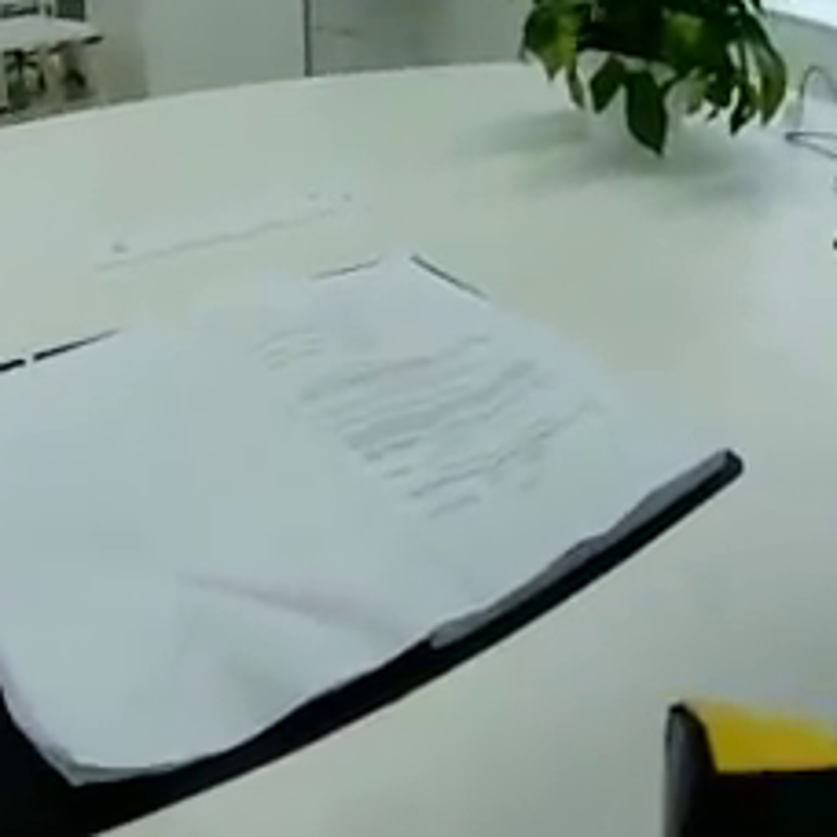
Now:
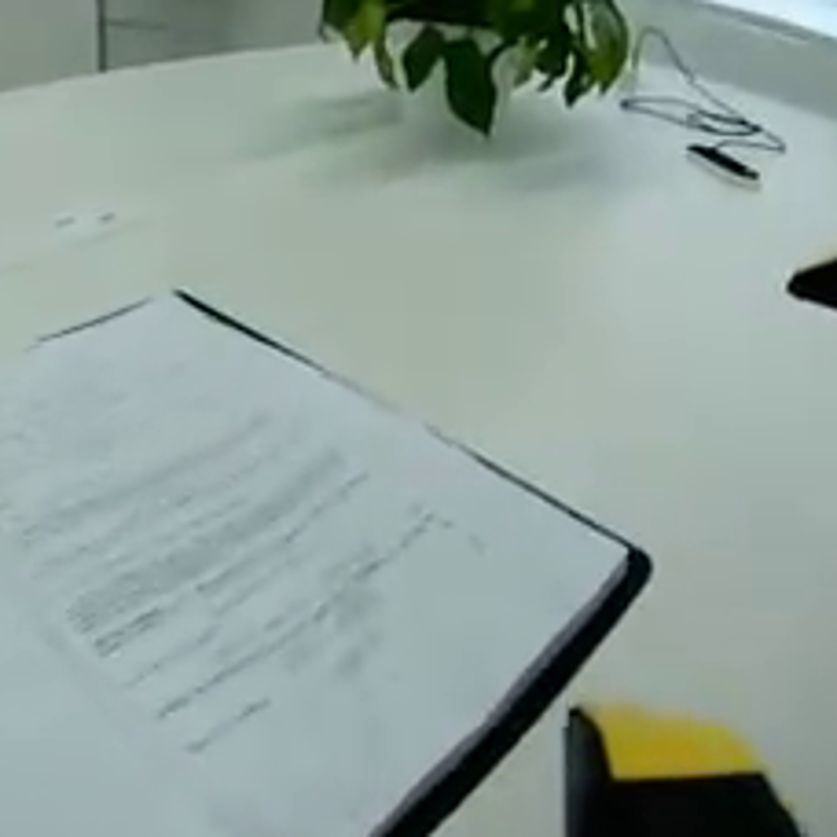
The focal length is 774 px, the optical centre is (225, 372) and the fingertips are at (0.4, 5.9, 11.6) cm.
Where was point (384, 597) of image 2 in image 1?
[554, 450]
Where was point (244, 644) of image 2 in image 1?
[462, 465]
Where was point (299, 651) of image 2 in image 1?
[497, 473]
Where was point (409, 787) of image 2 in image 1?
[565, 553]
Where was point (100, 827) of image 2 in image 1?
[362, 556]
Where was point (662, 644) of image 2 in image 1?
[745, 520]
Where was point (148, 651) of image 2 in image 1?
[398, 462]
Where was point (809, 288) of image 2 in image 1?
out of view
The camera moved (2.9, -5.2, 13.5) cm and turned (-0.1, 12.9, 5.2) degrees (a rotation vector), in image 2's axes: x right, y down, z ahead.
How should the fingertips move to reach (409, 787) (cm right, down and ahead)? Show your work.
In image 1: (565, 553)
Lens distortion: too large to triangulate
Estimated depth ≈ 19.2 cm
Right of the camera ≈ 5.2 cm
Down from the camera ≈ 11.7 cm
Offset = (right, down, depth) - fingertips = (5.2, 11.7, 19.2) - (0.4, 5.9, 11.6) = (4.8, 5.8, 7.6) cm
Would closing now pinch that exact spot? no
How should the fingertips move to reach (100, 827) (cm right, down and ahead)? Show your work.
In image 1: (362, 556)
Lens distortion: too large to triangulate
Estimated depth ≈ 18.6 cm
Right of the camera ≈ -3.5 cm
Down from the camera ≈ 12.6 cm
Offset = (right, down, depth) - fingertips = (-3.5, 12.6, 18.6) - (0.4, 5.9, 11.6) = (-3.9, 6.7, 7.0) cm
Would closing now pinch that exact spot? no
